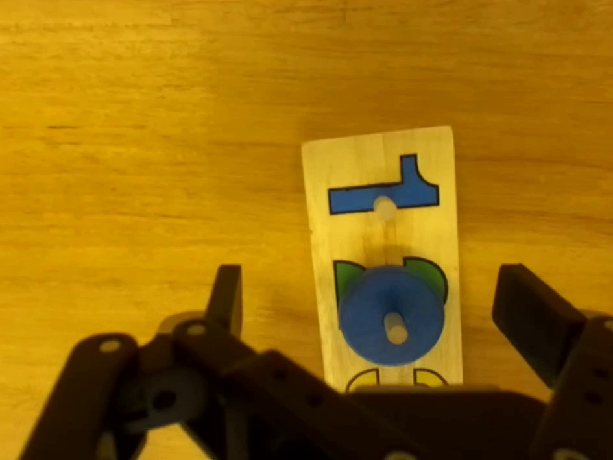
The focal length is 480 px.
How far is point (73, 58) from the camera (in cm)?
18.3
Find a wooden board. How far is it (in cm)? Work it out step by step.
Position in the image: (324, 233)
Opposite edges: (313, 269), (458, 254)
Size in pixels = sqrt((458 - 313)^2 + (269 - 254)^2) = 146 px
Physical size: about 5.7 cm
Depth = focal length * physical size / size in pixels = 480 * 5.7 / 146 = 18.7 cm
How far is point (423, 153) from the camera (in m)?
0.178
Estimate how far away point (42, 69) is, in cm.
18.5
